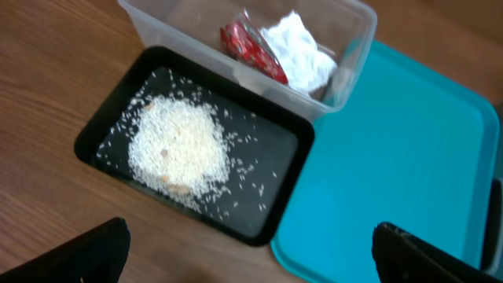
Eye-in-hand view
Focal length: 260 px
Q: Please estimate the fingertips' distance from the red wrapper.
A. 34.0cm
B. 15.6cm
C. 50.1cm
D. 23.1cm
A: A
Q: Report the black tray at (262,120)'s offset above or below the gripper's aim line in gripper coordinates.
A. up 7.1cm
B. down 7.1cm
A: B
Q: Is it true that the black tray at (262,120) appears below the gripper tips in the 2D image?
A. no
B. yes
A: A
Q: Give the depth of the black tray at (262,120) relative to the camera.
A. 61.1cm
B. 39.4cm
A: B
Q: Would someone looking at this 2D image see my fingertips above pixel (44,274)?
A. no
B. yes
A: B
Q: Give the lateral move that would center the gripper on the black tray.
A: right 1.5cm
